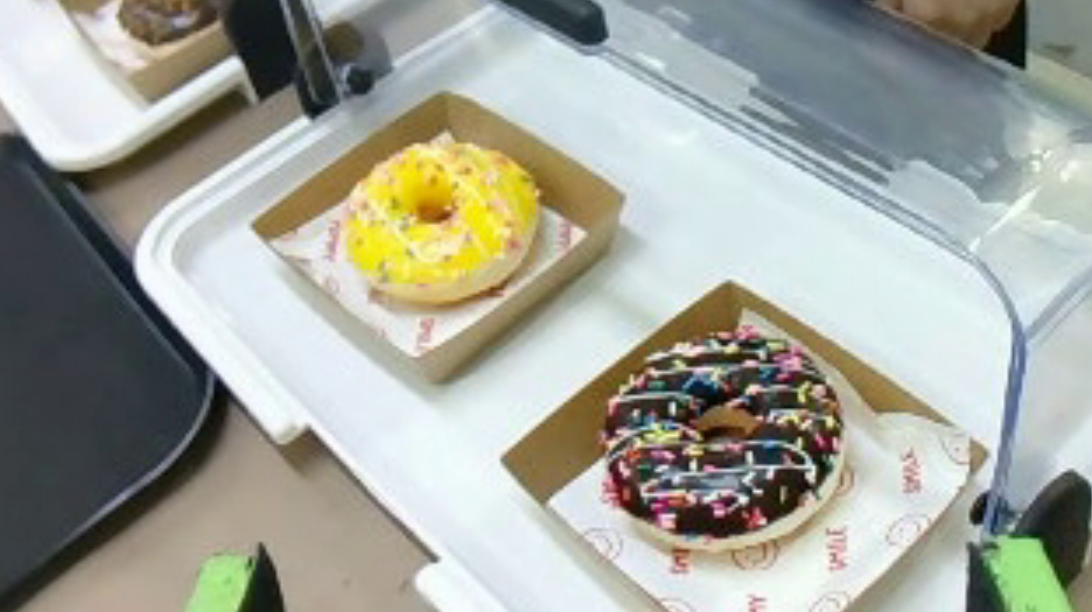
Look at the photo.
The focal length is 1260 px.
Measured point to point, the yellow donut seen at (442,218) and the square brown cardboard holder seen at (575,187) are 0.067 metres apart.
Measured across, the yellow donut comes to 0.095 metres.
